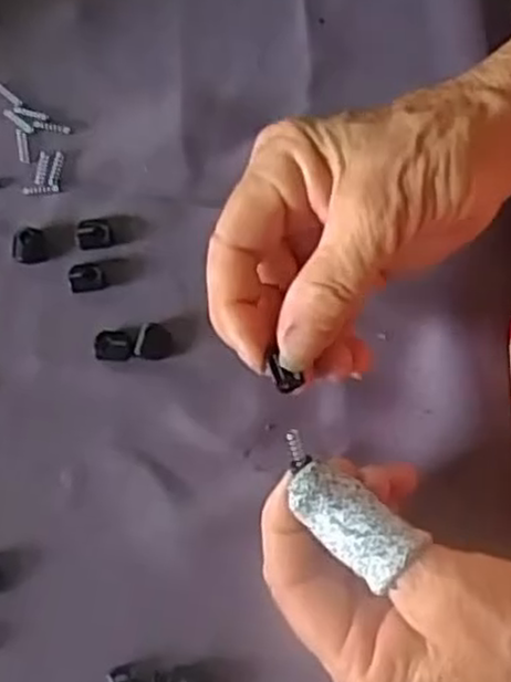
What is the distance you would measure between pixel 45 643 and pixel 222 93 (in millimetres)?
244

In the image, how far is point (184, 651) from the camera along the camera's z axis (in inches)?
12.43

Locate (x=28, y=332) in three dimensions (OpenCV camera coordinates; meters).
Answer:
(-0.096, -0.004, 0.345)

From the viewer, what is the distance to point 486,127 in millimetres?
272

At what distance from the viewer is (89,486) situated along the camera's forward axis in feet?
1.091

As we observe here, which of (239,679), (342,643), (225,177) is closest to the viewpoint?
(342,643)

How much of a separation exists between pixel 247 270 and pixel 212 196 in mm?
90

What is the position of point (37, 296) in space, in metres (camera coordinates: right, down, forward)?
(-0.093, -0.019, 0.348)

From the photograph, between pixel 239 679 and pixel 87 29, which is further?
pixel 87 29

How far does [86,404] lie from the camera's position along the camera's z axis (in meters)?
0.340

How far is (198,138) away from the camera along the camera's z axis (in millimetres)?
363

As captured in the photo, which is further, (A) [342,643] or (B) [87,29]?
(B) [87,29]

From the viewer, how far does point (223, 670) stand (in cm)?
31.5

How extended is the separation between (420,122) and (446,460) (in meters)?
0.135

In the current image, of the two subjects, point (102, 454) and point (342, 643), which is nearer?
point (342, 643)

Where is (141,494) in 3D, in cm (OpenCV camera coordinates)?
(-4.6, 6.2, 33.1)

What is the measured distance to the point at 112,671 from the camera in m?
0.314

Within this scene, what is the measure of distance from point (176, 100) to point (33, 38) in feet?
0.240

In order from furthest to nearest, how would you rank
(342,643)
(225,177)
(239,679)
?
(225,177), (239,679), (342,643)

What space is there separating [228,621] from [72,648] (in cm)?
6.2

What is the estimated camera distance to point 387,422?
0.336m

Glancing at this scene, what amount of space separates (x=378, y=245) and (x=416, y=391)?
9.2cm

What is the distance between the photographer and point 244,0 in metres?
0.383
